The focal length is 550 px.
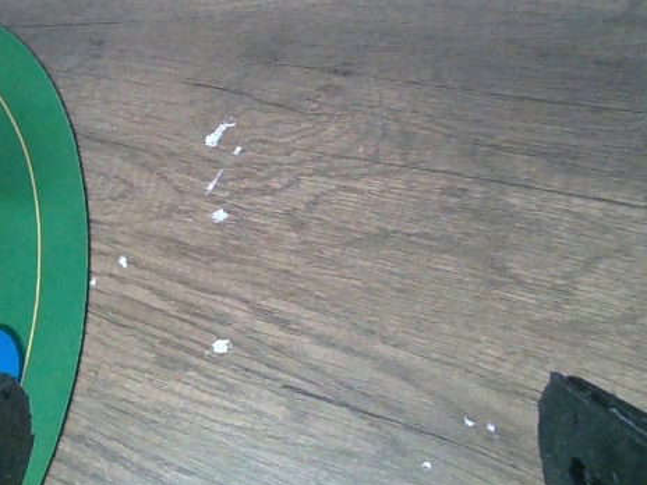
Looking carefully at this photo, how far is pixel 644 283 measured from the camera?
220 millimetres

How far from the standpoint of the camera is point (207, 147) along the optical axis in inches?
11.52

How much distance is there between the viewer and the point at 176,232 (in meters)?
0.29

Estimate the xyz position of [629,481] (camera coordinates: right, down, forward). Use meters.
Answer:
(0.040, 0.031, 0.076)

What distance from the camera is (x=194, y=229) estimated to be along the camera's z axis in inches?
11.26

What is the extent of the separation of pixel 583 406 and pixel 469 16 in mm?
221

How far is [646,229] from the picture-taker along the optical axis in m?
0.22

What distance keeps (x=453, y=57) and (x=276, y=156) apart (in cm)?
9.8

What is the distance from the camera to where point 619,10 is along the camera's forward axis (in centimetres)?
24.0

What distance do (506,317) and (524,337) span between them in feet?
0.03

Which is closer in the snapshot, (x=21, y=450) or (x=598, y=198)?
(x=21, y=450)

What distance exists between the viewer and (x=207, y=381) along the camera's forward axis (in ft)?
0.88

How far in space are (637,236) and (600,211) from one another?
1.6cm

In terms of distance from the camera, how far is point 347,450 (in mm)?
243

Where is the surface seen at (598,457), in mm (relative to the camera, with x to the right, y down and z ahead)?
(39, 30, 82)

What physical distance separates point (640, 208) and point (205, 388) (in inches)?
8.14

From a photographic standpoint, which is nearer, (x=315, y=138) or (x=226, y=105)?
(x=315, y=138)

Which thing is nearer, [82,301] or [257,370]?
[257,370]

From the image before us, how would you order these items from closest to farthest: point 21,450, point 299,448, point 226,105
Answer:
point 21,450, point 299,448, point 226,105

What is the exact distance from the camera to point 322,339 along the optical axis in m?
0.26

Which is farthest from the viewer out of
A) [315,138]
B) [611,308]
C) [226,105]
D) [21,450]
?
[226,105]

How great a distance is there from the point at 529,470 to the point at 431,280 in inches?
3.20

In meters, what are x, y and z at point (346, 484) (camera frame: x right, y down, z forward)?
(0.009, 0.104, 0.241)
